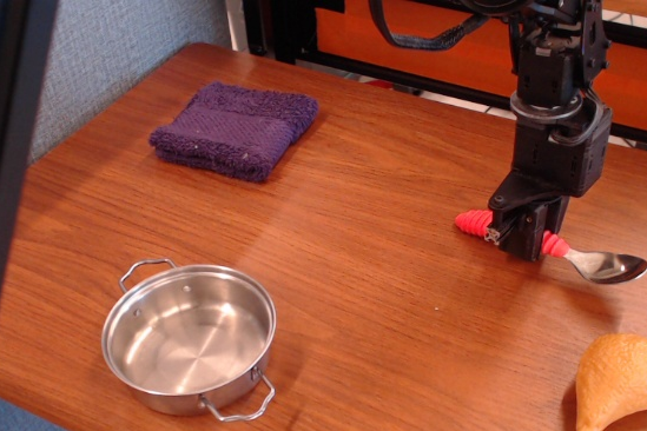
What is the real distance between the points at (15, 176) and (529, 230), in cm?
34.1
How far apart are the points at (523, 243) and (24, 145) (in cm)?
36.1
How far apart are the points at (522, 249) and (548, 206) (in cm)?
3.5
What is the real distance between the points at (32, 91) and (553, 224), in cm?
38.8
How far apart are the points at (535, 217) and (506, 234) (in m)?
0.022
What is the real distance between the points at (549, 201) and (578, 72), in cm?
9.9
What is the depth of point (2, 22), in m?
0.130
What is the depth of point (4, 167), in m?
0.143
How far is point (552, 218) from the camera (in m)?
0.476
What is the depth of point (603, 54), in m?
0.404
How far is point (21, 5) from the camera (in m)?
0.132
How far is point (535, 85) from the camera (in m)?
0.397
